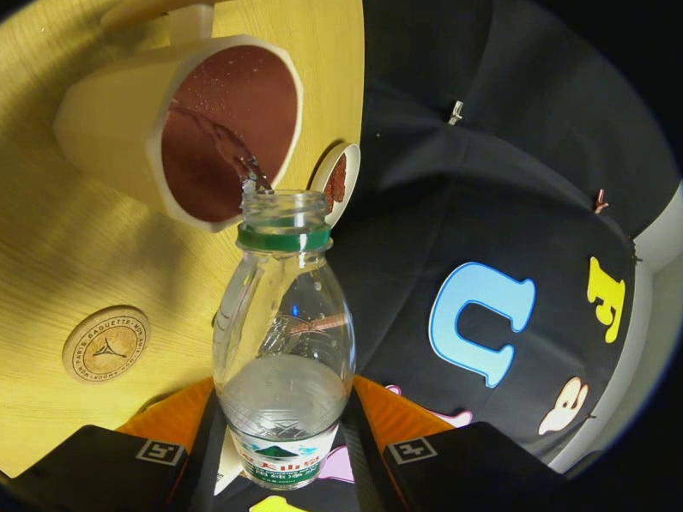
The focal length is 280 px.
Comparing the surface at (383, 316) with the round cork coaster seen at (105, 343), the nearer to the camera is the round cork coaster seen at (105, 343).
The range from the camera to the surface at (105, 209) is 124 mm.
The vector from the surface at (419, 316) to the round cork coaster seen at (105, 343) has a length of 614 mm.
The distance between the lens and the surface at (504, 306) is 655 mm.
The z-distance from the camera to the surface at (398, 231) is 741 mm.
